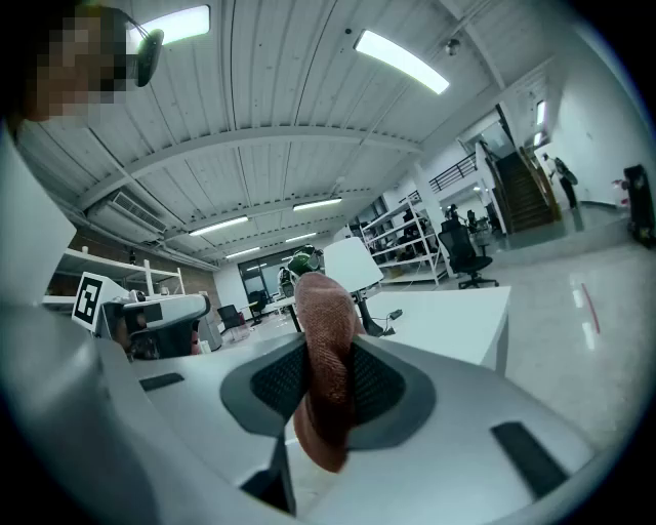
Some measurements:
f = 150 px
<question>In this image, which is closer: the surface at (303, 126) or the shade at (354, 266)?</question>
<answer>shade at (354, 266)</answer>
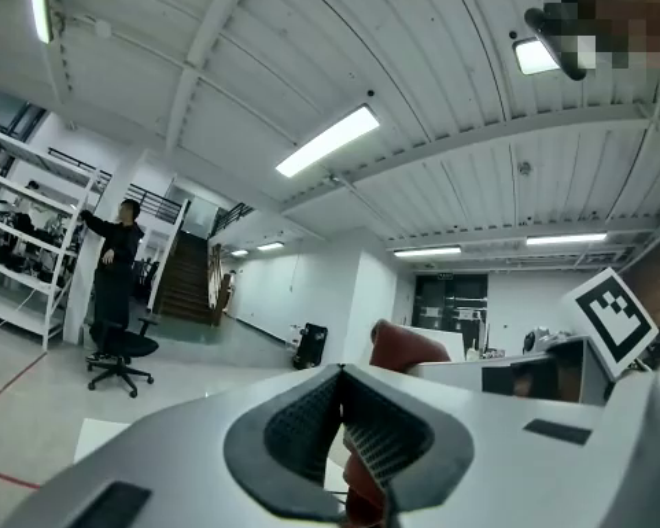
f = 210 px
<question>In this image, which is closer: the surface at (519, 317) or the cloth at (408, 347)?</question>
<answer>cloth at (408, 347)</answer>
